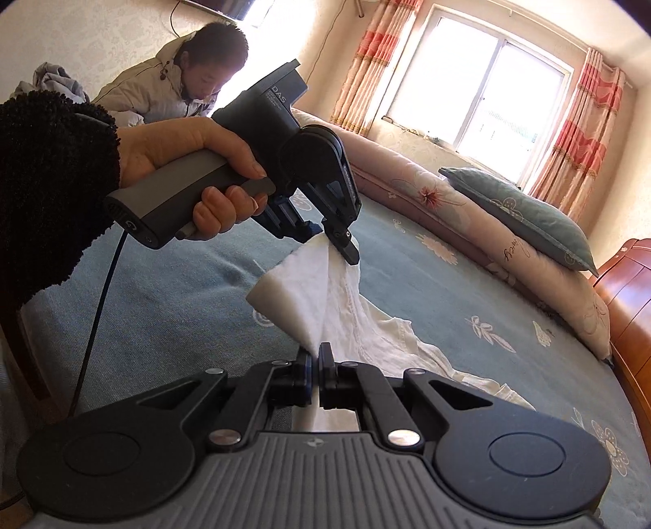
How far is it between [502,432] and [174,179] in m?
0.186

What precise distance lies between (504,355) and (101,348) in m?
0.575

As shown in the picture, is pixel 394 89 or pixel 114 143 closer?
pixel 114 143

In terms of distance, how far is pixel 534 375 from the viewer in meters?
0.431

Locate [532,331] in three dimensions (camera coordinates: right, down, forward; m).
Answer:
(0.543, 0.131, 0.608)

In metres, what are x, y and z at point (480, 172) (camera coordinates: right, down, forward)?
(0.650, -0.420, 1.012)

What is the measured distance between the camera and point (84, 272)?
25.6 cm

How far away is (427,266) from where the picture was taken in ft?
2.175

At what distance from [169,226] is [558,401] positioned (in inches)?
24.86

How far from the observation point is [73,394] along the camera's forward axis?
16.5cm

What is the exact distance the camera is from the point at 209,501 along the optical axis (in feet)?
0.124

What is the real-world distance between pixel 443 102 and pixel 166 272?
2.779m

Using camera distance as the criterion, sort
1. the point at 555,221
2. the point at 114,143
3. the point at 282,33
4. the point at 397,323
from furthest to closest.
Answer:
the point at 282,33
the point at 555,221
the point at 397,323
the point at 114,143

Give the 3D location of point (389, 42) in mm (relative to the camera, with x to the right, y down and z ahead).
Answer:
(661, -2100, 2026)

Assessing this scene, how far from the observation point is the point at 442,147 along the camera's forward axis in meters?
2.271

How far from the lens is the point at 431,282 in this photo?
1.952ft

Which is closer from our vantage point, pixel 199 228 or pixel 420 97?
pixel 199 228

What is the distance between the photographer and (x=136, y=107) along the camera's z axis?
2.166 feet

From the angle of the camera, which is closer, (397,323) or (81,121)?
(81,121)

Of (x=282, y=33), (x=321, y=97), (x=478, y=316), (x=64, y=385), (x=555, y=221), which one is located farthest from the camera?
(x=321, y=97)

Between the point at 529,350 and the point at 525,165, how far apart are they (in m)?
2.275

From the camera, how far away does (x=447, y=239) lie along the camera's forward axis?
3.144 feet
